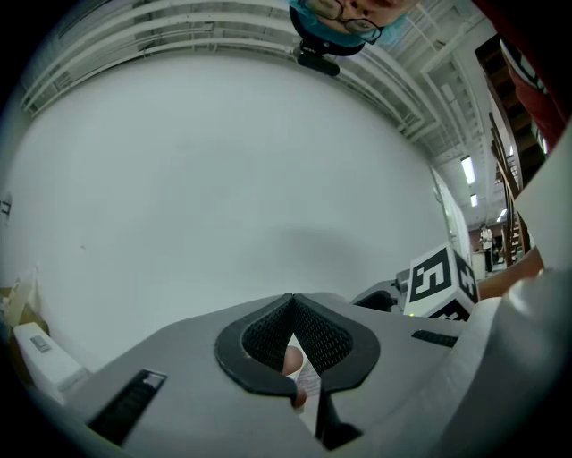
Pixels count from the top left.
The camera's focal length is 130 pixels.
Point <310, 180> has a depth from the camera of 449 mm.
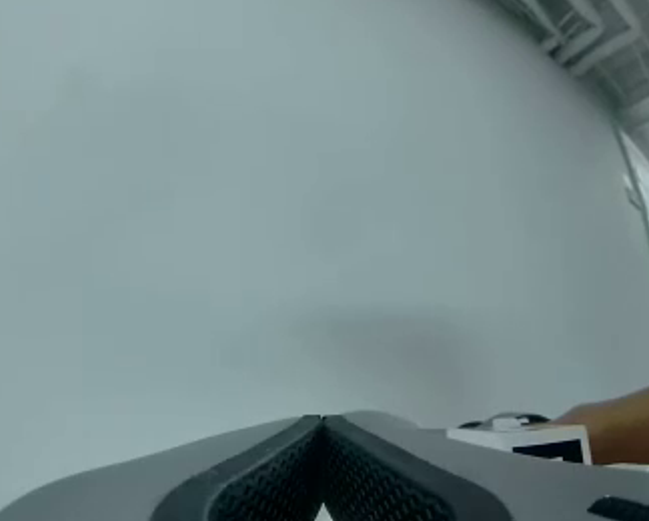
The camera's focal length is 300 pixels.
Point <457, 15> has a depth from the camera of 878 mm.
